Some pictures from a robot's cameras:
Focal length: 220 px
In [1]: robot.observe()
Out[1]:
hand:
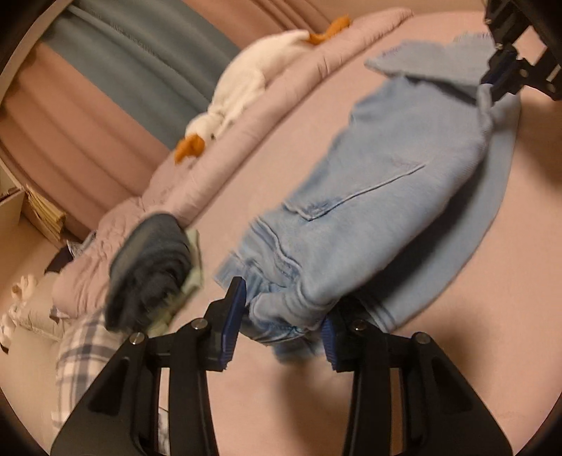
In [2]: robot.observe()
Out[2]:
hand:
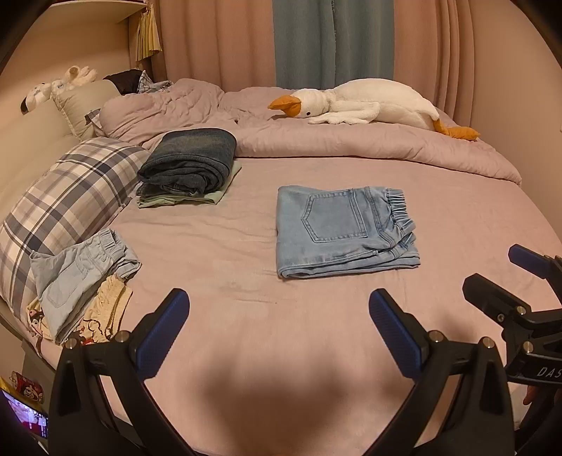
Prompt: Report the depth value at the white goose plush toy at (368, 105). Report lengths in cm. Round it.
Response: 63

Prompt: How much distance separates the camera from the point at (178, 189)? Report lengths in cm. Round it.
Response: 42

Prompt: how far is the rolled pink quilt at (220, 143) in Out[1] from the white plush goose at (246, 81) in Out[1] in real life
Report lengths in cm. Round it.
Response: 32

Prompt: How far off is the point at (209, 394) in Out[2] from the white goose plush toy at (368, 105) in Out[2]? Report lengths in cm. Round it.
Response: 87

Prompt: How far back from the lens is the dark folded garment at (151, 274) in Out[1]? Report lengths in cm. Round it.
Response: 25

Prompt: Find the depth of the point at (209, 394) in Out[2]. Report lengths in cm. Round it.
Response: 18

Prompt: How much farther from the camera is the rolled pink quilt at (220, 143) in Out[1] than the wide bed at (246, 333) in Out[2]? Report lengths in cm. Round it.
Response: 23

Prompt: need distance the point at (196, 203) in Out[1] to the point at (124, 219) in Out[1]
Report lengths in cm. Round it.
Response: 58

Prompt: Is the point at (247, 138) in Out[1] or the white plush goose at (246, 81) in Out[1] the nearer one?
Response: point at (247, 138) in Out[1]

